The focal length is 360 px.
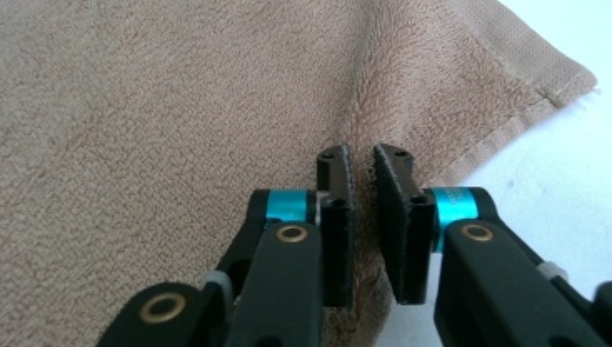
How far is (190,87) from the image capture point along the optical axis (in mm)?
128

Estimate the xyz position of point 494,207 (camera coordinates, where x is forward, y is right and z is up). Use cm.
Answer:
(7.6, 4.1, -0.7)

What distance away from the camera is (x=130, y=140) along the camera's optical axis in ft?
0.38

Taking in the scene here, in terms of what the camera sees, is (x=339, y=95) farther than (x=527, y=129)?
Yes

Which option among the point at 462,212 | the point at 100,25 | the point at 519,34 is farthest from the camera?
the point at 100,25

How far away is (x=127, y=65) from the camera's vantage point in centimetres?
13.5

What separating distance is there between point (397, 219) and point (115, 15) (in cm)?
14.1

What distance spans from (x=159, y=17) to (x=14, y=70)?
0.06m

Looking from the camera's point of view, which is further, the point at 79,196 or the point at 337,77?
the point at 337,77

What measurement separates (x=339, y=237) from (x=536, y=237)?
2.57 inches

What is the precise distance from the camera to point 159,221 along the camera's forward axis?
0.10m

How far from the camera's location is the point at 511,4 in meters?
0.13

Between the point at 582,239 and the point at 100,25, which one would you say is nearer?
the point at 582,239

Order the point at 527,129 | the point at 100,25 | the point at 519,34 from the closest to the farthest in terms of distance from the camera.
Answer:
the point at 527,129, the point at 519,34, the point at 100,25

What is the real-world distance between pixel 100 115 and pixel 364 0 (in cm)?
10.8

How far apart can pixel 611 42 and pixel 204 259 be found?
6.12 inches

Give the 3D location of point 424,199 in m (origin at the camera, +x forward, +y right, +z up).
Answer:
(0.076, 0.025, -0.005)

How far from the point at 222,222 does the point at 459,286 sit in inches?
2.49

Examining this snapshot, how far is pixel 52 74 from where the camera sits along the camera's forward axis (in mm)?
134

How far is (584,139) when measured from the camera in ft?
0.37

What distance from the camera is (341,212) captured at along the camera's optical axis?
77 millimetres

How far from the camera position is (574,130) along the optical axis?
11.3 cm

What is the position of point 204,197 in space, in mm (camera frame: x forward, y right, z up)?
(105, -29, -7)
